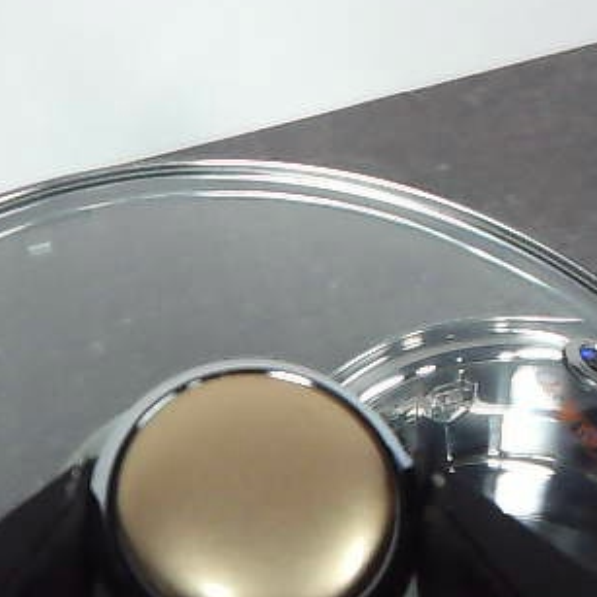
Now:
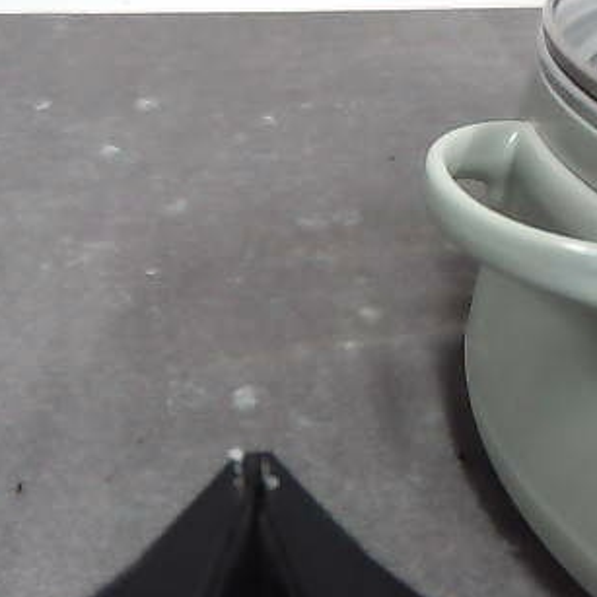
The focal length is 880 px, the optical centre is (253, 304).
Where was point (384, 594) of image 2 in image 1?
on the gripper
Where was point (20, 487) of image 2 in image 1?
out of view
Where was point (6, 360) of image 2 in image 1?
out of view
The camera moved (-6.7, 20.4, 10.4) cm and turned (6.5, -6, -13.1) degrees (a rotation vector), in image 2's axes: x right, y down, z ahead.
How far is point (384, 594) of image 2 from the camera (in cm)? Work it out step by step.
In image 1: it moves with the camera, so can't triangulate
Estimated depth ≈ 8.9 cm
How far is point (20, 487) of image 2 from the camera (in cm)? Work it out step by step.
In image 1: out of view, so can't triangulate
Estimated depth ≈ 28.7 cm
